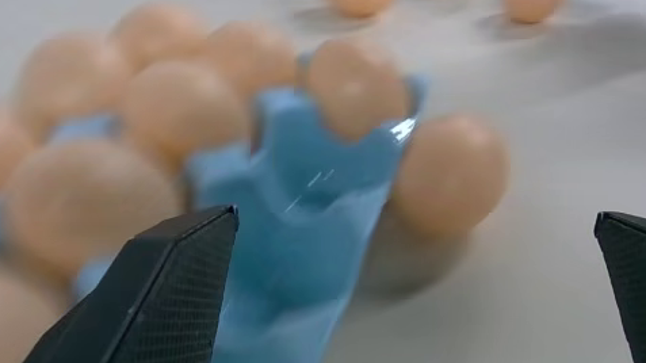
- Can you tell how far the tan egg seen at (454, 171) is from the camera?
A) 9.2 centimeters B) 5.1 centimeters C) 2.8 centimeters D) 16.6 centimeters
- D
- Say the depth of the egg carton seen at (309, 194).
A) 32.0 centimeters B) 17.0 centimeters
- B
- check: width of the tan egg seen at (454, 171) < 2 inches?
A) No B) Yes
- B
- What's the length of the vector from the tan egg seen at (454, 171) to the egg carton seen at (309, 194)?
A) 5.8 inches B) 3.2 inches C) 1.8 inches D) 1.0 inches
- C
